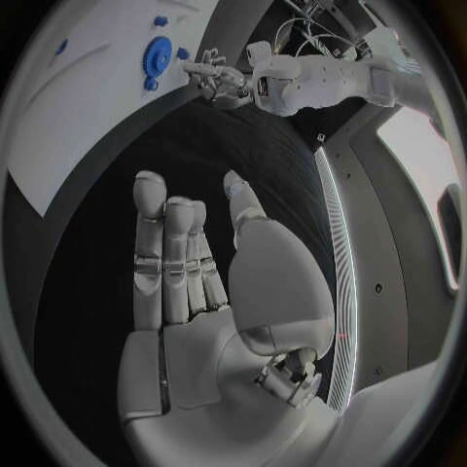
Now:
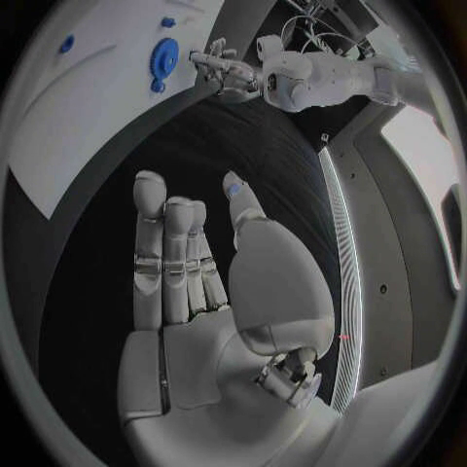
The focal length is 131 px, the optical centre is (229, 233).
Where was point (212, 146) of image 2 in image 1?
[207, 145]
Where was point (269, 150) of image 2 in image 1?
[265, 149]
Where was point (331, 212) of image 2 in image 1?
[326, 211]
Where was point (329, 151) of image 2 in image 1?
[325, 151]
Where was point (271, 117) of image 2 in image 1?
[268, 116]
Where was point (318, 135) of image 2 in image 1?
[314, 135]
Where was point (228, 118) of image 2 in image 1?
[223, 117]
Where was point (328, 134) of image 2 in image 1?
[324, 135]
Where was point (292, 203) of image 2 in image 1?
[287, 203]
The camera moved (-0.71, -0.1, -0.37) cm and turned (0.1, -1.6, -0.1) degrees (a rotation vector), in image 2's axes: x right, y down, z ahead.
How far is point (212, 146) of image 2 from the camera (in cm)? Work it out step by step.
Match in image 1: (207, 145)
Lens distortion: too large to triangulate
Estimated depth ≈ 89.6 cm
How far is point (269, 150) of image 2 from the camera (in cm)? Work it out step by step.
Match in image 1: (265, 149)
Lens distortion: too large to triangulate
Estimated depth ≈ 125.8 cm
